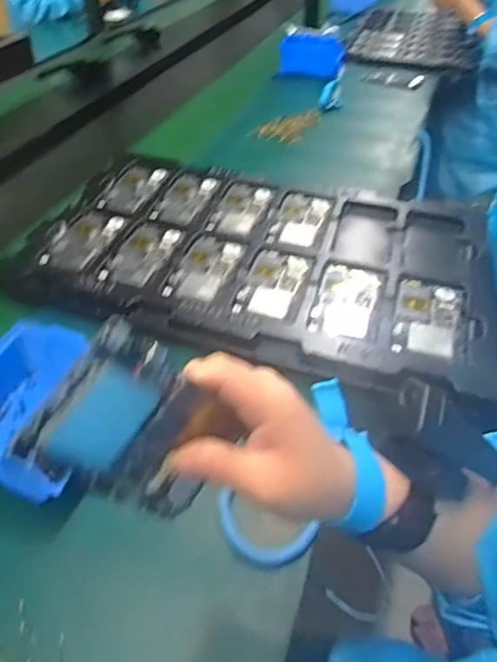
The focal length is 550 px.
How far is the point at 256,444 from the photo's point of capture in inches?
11.57

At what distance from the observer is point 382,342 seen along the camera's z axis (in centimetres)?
58.7

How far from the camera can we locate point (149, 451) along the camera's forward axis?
0.28 metres

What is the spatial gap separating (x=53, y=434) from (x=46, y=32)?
197.0 cm

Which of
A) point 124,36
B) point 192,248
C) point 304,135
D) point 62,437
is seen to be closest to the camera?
point 62,437

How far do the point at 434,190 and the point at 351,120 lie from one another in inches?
22.39

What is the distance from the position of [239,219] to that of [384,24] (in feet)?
3.94

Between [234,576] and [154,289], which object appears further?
[154,289]

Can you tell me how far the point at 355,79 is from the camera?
1259 millimetres

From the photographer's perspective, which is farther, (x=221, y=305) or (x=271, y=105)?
(x=271, y=105)

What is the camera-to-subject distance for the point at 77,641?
1.352 feet

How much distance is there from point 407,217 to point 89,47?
3.367ft

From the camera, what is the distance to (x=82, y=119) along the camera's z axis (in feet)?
3.68

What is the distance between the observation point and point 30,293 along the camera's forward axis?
60.8cm

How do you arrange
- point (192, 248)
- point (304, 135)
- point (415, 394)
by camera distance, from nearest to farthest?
point (415, 394), point (192, 248), point (304, 135)

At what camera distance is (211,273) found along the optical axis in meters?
0.66

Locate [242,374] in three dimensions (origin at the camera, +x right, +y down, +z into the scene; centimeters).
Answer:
(-0.5, 1.8, 29.0)

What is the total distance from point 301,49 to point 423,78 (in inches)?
11.30

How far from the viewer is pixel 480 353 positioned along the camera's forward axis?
579 mm

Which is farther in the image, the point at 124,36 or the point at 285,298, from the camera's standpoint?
the point at 124,36

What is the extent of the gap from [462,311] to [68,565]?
45.3cm

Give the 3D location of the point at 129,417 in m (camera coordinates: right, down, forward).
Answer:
(-0.053, 0.035, 0.251)

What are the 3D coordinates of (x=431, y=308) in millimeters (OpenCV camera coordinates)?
(193, -32, 627)
